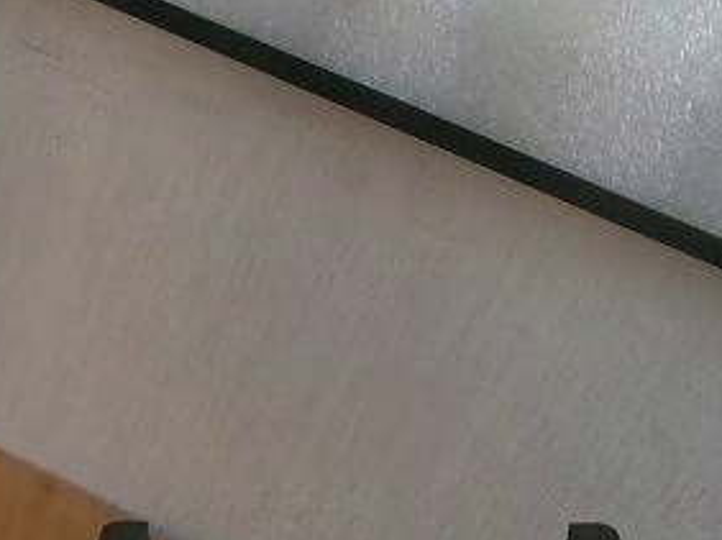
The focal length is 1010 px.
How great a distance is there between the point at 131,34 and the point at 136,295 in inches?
4.90

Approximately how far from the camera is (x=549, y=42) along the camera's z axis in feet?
1.351

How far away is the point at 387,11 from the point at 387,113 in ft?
0.137

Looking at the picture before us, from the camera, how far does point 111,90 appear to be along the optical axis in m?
0.467

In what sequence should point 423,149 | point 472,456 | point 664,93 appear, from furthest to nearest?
point 472,456
point 423,149
point 664,93

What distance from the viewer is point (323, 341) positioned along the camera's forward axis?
481mm

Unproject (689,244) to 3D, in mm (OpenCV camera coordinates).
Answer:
(131, -10, 413)

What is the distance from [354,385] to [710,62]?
21.0cm

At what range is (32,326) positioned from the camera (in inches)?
19.77

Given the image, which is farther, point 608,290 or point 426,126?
point 608,290

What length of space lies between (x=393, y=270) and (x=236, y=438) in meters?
0.118

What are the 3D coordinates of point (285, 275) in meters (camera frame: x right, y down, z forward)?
(-0.036, 0.003, 0.475)

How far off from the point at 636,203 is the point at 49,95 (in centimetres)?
27.0

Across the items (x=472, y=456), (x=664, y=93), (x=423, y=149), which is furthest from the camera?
(x=472, y=456)

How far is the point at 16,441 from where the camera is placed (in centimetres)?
51.9

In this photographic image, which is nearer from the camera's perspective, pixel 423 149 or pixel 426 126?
pixel 426 126

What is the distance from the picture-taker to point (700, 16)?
0.401 metres

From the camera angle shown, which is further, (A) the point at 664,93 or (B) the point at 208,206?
(B) the point at 208,206

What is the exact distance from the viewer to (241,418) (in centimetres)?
49.6

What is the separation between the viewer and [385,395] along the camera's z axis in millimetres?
482

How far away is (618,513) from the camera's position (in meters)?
0.479

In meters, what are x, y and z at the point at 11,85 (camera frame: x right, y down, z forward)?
(-0.167, -0.088, 0.473)

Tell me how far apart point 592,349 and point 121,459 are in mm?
240
